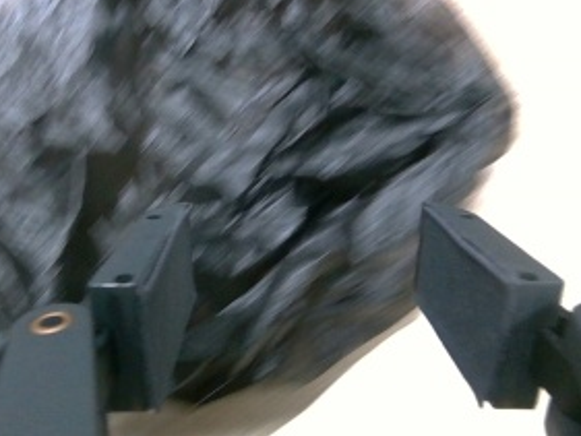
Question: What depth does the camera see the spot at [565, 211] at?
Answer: It's about 19.9 cm away.

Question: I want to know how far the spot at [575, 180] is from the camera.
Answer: That's 20.9 cm.

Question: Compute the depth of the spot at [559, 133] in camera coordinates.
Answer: Maybe 22.6 cm.

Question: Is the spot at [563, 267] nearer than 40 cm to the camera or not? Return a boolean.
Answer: true

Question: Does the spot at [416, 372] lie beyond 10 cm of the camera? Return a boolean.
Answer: true

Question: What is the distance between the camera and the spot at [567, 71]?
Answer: 25.4 cm from the camera.

